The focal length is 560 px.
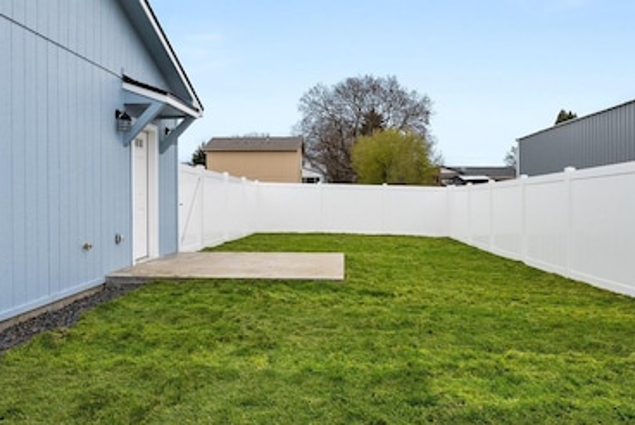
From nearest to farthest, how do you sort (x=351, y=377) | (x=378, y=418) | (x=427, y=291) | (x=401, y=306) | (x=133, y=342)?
1. (x=378, y=418)
2. (x=351, y=377)
3. (x=133, y=342)
4. (x=401, y=306)
5. (x=427, y=291)

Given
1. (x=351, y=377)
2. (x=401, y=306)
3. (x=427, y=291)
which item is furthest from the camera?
(x=427, y=291)

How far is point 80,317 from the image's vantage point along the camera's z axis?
577 cm

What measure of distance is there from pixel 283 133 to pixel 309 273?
126 ft

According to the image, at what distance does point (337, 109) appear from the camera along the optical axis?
43.1 metres

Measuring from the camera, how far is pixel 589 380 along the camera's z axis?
12.0 ft

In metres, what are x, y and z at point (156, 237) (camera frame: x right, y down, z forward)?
(-2.72, 0.42, 9.53)

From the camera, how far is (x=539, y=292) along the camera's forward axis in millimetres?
7250

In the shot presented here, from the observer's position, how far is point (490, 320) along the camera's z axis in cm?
555

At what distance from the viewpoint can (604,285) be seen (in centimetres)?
753

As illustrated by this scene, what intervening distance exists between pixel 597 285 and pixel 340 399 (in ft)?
19.1

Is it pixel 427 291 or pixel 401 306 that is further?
pixel 427 291

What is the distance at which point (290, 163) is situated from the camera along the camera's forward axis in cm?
3556

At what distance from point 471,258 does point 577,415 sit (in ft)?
29.6

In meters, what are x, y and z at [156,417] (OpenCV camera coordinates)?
(-0.89, 1.13, 3.13)

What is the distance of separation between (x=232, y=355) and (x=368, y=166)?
2777cm

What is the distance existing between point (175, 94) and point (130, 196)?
3.22m

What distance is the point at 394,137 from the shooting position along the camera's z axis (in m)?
31.5

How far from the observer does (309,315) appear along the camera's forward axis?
18.8 ft

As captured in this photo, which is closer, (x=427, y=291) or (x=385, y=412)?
(x=385, y=412)

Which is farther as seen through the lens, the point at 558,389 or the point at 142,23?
the point at 142,23

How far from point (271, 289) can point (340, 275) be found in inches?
46.0

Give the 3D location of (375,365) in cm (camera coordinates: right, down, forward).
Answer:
(42, 110, 401)
